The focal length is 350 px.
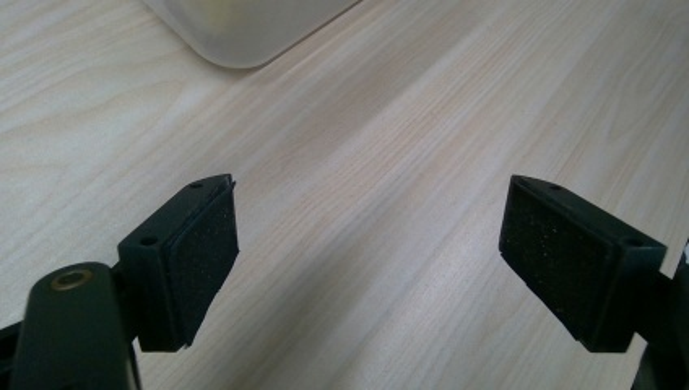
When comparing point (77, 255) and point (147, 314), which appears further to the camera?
point (77, 255)

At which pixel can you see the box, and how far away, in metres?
(244, 28), 0.131 metres

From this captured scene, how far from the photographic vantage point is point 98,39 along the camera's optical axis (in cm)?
15.1

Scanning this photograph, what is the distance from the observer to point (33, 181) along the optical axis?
5.00 inches

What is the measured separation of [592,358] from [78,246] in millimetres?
213

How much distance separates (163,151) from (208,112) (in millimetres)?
25

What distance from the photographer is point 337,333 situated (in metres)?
0.133

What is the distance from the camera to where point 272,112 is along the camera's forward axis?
0.520 feet

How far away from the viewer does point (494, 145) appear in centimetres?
18.2

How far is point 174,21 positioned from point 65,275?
0.393ft

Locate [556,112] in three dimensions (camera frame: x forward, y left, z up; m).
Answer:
(0.201, -0.123, 0.047)

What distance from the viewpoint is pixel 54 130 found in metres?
0.134

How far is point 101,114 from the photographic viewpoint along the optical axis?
14.0 cm

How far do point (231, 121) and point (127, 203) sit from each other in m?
0.053

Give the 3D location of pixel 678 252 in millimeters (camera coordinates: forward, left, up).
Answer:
(186, -179, -31)

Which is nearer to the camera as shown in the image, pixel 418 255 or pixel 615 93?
pixel 418 255

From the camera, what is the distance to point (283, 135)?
156 millimetres

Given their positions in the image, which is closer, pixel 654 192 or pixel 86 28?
pixel 86 28
